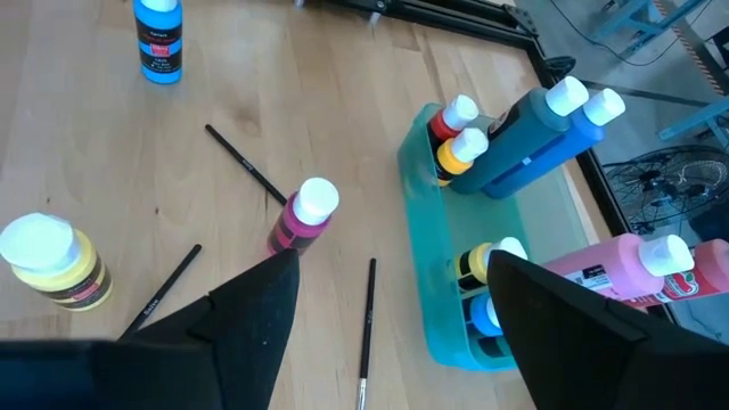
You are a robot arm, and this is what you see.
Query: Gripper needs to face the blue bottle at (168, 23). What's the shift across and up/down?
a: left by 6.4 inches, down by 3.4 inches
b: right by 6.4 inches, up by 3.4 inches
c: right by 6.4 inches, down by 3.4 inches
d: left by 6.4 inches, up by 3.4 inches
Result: d
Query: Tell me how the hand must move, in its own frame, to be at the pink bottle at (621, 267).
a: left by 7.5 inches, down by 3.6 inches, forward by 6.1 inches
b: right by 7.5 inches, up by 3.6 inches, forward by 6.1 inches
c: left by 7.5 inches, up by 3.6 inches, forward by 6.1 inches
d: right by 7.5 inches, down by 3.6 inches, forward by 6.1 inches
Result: d
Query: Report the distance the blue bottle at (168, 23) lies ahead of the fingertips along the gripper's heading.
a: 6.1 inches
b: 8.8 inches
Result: b
